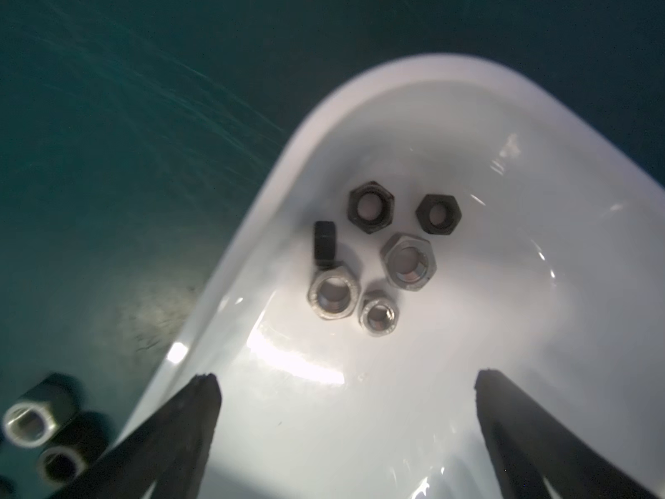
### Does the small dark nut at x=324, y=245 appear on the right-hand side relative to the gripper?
No.

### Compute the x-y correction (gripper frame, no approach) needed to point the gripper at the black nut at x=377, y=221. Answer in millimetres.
12 to the right, 37 up

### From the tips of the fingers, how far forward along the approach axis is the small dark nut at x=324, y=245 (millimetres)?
54

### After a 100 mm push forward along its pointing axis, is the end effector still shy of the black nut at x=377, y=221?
No.

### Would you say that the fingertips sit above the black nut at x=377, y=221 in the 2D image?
No.

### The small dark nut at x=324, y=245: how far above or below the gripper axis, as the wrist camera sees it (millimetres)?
28 up

